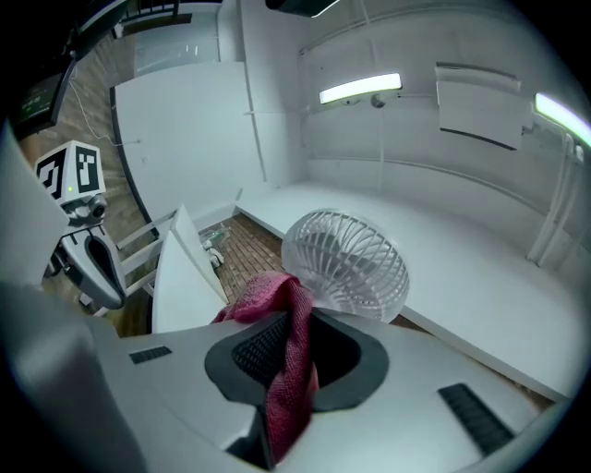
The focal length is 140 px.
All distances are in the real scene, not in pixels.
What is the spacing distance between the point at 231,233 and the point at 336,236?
6.005 feet

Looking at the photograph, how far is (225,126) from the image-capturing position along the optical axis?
166.7 cm

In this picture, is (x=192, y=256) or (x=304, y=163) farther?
(x=304, y=163)

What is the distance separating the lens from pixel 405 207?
142.1 cm

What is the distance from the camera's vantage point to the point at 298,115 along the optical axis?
2.272 m

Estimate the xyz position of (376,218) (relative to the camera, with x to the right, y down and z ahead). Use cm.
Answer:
(78.3, -22.8, 127.8)

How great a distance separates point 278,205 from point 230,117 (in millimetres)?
1689

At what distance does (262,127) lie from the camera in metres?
2.002

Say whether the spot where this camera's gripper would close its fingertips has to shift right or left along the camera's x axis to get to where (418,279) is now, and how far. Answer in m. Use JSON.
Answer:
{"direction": "right", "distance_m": 0.722}

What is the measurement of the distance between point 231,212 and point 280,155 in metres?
1.416

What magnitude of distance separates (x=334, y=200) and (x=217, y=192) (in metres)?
1.819

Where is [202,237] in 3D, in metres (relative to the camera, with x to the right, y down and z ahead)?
(-0.914, -0.032, 1.180)

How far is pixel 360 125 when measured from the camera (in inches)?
67.97

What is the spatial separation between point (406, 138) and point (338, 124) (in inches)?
46.40

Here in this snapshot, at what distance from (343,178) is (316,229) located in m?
2.601

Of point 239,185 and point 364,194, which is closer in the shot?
point 364,194

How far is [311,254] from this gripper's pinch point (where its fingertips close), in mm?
51

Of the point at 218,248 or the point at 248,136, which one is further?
the point at 248,136

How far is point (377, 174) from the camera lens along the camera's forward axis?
1.840 metres

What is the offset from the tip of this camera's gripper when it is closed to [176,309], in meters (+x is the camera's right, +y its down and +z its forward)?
(-0.272, 0.103, 0.134)

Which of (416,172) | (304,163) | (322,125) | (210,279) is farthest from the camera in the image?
(304,163)

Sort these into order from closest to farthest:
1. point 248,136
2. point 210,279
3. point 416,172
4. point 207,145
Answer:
1. point 210,279
2. point 416,172
3. point 207,145
4. point 248,136

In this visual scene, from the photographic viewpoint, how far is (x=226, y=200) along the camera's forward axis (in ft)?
7.002

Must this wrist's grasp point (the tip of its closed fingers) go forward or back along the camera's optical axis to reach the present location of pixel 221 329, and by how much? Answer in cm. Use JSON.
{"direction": "back", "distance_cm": 4.5}

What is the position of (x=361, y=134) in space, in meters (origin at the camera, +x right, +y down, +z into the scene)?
(1.021, -1.721, 1.802)

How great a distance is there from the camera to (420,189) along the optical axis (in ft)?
4.800

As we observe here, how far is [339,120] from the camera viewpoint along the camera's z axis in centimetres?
192.1
